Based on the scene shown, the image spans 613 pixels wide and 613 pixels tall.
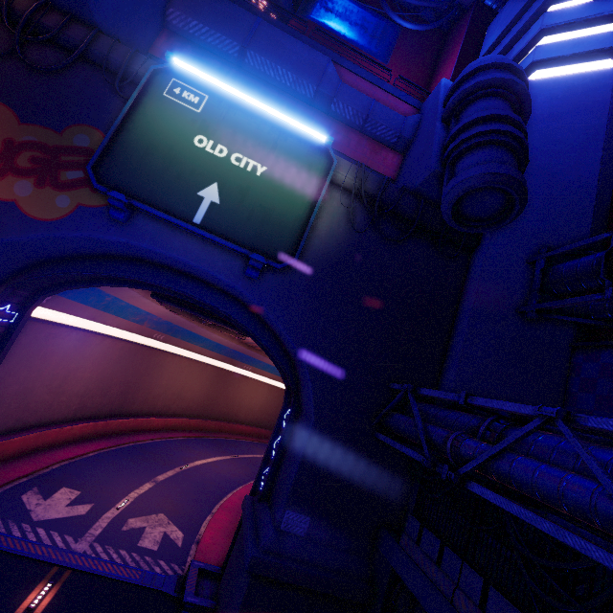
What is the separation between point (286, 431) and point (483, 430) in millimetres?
8092

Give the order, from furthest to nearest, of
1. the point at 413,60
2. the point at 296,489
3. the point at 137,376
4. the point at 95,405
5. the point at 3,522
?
the point at 413,60, the point at 137,376, the point at 95,405, the point at 3,522, the point at 296,489

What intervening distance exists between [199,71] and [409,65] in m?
26.6

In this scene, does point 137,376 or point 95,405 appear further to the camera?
point 137,376

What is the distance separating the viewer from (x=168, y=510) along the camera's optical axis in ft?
59.6

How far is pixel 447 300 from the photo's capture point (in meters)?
13.5

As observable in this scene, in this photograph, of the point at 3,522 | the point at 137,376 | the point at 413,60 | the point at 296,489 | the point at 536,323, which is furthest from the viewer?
the point at 413,60

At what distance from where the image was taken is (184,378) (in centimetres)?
3359

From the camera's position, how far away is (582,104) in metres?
14.0

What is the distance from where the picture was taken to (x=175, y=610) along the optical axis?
11719 mm

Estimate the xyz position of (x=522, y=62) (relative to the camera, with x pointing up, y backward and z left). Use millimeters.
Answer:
(13471, -16938, -11936)

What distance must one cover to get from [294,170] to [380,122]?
721 cm

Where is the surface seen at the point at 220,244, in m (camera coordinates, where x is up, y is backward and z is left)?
(2.25, -11.16, 3.12)

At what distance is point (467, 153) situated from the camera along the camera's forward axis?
1101cm

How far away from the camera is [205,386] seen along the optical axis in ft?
121

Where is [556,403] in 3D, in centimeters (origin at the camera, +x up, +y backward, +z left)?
(-331, -1044, -850)

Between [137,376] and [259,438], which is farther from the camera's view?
[259,438]

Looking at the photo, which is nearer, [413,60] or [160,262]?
[160,262]

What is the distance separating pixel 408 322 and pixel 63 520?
18072 mm

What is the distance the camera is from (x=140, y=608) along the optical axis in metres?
11.2

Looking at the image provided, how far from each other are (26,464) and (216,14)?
84.0ft

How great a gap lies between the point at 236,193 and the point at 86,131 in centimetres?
581

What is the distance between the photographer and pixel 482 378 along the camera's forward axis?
11617mm
